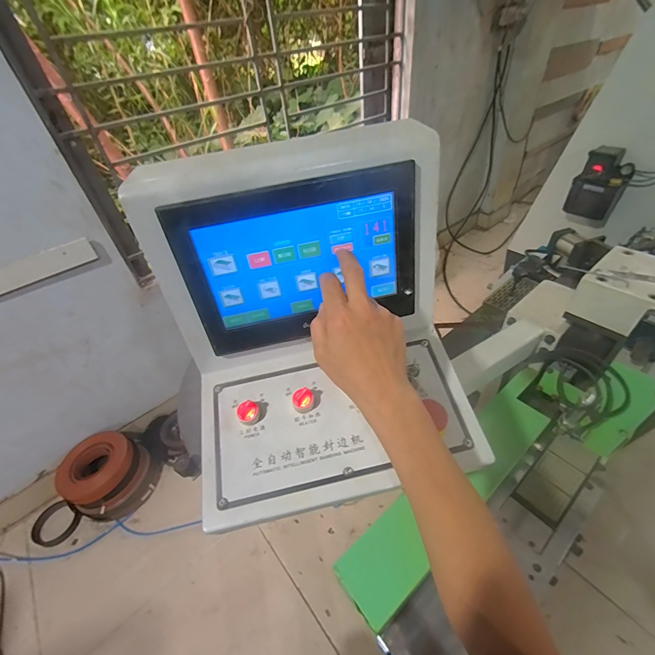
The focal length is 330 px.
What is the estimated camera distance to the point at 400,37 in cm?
165.2

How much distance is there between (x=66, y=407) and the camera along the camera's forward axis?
4.646 ft

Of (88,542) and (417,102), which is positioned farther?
(417,102)

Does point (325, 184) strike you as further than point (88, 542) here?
No

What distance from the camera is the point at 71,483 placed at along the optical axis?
140.7cm

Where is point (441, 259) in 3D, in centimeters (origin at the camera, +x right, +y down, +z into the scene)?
(95.2, -57.0, 274.1)

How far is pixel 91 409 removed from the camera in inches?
59.18

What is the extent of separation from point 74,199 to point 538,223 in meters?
1.907

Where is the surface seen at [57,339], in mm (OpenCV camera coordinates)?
(-1051, 46, 1282)

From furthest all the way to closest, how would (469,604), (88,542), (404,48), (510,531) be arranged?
(404,48), (88,542), (510,531), (469,604)

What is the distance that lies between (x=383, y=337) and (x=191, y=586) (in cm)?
146.6

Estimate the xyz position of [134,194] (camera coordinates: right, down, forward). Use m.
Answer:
(-0.197, -0.136, 0.336)

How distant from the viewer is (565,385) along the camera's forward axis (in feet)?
2.053

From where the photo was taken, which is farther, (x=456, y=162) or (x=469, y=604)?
(x=456, y=162)

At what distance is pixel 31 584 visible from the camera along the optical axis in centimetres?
127.2

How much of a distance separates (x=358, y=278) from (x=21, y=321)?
1.400 meters

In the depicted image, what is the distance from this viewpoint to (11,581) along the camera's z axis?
1264 mm

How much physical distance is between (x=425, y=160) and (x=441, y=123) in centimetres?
213.6

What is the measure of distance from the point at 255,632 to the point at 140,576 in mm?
516

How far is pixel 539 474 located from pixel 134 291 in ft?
5.057

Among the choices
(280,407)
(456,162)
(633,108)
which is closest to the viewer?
(280,407)

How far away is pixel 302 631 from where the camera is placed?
3.759ft

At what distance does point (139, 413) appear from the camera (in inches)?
66.36
